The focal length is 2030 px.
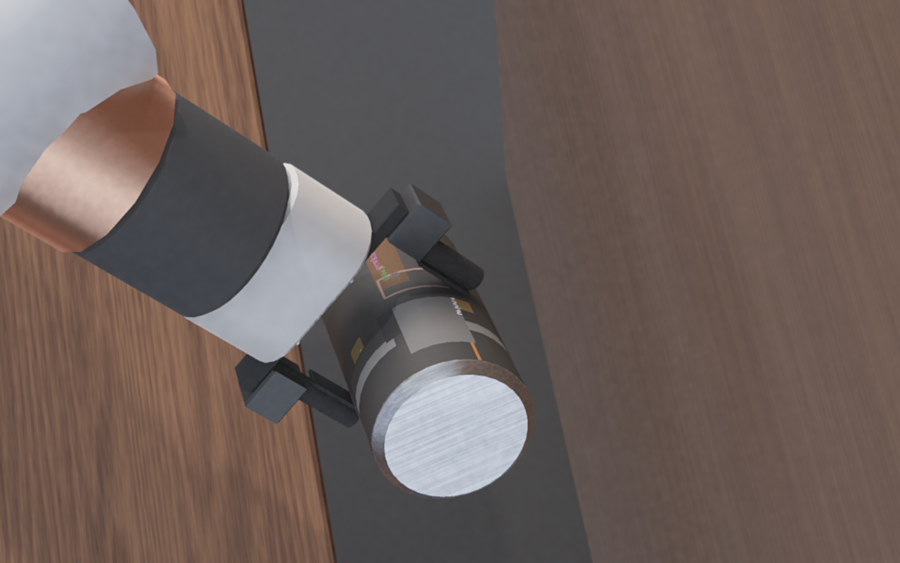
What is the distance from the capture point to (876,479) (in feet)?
2.079

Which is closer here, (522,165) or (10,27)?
(10,27)

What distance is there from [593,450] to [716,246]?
818mm

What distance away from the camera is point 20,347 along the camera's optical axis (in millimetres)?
1007

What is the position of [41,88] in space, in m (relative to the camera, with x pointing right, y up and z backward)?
(-0.140, 0.066, -0.698)

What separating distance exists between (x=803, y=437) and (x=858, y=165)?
0.186 metres

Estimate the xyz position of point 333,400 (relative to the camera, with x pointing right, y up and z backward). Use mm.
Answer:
(-48, -49, -843)

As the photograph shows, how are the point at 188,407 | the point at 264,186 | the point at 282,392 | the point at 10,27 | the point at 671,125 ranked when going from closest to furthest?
1. the point at 10,27
2. the point at 264,186
3. the point at 282,392
4. the point at 671,125
5. the point at 188,407

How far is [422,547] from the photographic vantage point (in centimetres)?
192.3

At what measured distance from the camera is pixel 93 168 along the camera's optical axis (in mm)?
723

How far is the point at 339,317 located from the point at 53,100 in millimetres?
185

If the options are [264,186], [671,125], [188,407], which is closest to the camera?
[264,186]

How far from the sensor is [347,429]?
1.980 m

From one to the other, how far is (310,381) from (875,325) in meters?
0.304

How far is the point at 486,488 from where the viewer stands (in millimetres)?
1946

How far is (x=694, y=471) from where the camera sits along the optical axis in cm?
106.0

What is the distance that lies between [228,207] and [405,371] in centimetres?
9.5

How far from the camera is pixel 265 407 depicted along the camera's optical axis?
829 millimetres

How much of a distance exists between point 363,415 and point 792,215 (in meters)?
0.204

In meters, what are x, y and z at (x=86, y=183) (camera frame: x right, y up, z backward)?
(-0.130, 0.035, -0.725)

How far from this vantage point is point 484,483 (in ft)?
2.662

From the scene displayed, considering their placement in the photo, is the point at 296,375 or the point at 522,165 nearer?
the point at 296,375

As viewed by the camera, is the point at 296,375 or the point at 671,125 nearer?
the point at 296,375
